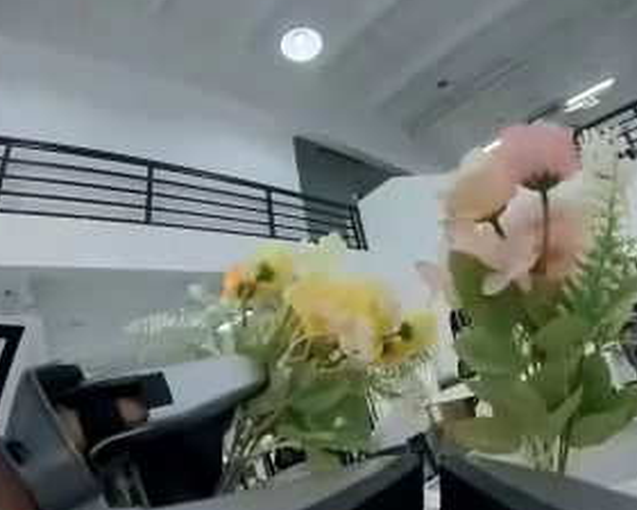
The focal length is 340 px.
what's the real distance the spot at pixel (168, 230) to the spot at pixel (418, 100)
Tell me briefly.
Around 517 cm, point to point.
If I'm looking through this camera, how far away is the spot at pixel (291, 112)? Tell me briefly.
Approximately 553 cm.
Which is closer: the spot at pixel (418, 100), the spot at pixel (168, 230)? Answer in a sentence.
The spot at pixel (168, 230) is nearer the lens.
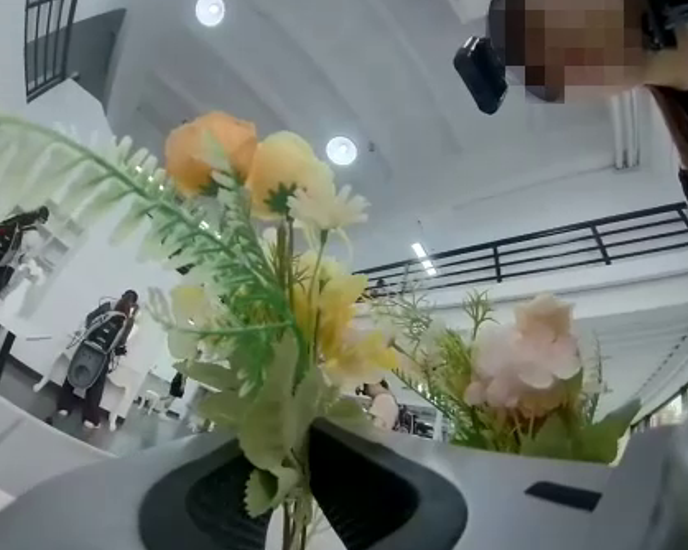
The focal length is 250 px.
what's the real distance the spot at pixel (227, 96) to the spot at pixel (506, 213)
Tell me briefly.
Around 629 cm, point to point.
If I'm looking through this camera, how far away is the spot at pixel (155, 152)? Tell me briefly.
Approximately 532 cm.
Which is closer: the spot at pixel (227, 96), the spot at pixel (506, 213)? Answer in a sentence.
The spot at pixel (227, 96) is nearer the lens.
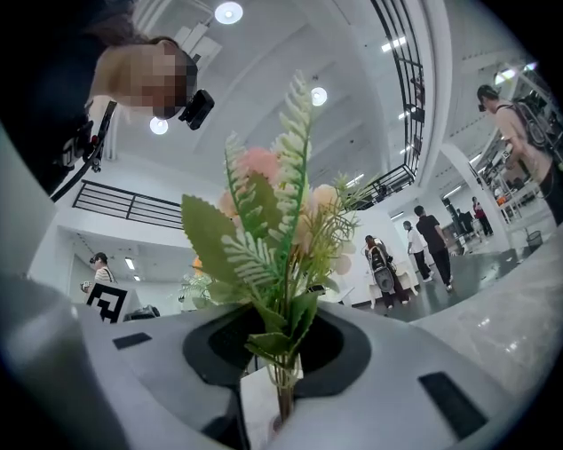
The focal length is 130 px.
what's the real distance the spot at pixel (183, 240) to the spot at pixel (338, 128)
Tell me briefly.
Around 653 cm, point to point.
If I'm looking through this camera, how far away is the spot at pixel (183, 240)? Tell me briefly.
Approximately 291 cm.
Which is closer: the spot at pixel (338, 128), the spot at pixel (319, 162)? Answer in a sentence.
The spot at pixel (338, 128) is nearer the lens.
